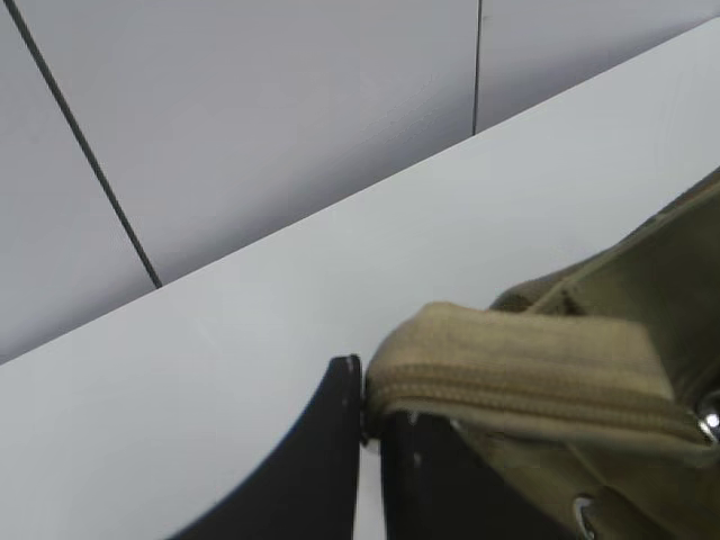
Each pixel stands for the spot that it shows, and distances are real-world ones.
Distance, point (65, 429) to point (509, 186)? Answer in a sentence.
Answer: Point (65, 429) and point (509, 186) are 0.40 meters apart.
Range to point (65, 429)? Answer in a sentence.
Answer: In this image, the depth of point (65, 429) is roughly 0.35 meters.
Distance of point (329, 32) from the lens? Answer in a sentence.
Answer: Looking through the camera, point (329, 32) is about 0.47 meters away.
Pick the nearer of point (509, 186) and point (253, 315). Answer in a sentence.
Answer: Between point (509, 186) and point (253, 315), the lens is nearest to point (253, 315).
